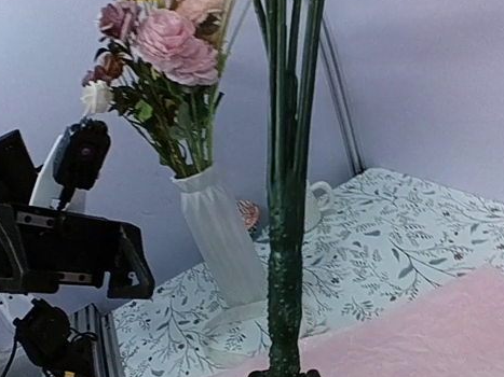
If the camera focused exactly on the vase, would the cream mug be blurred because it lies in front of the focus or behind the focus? behind the focus
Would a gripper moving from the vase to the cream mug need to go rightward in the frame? yes
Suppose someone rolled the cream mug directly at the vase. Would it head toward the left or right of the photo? left
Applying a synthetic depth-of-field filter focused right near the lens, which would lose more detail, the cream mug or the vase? the cream mug
